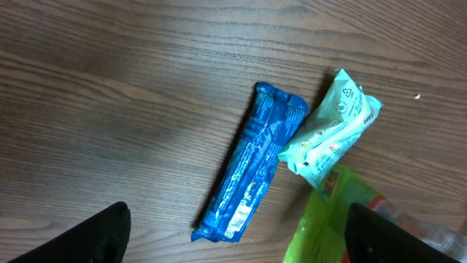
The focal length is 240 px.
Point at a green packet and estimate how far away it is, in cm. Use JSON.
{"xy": [333, 128], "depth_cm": 24.3}
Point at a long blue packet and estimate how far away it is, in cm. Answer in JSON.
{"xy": [281, 108], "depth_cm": 24.4}
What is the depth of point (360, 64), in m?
0.273
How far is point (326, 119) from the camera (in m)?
0.254
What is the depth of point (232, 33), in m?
0.229
